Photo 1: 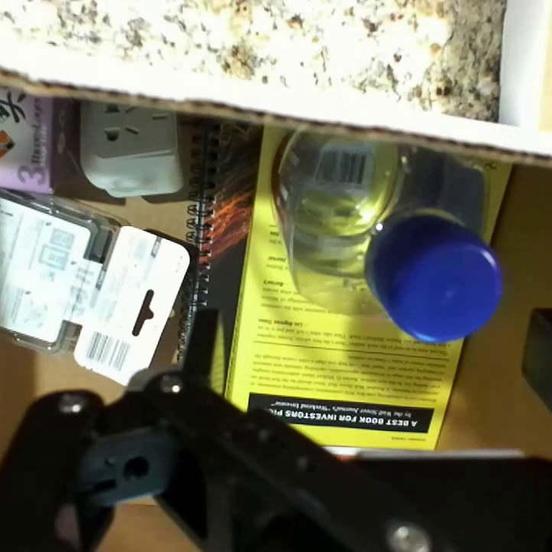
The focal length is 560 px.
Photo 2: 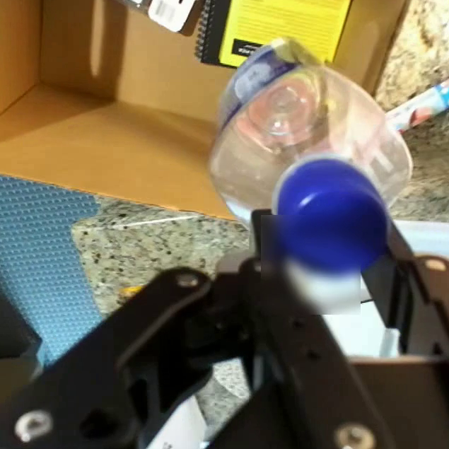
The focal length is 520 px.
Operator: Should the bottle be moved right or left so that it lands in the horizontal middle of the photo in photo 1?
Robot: left
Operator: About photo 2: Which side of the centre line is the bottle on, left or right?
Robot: right
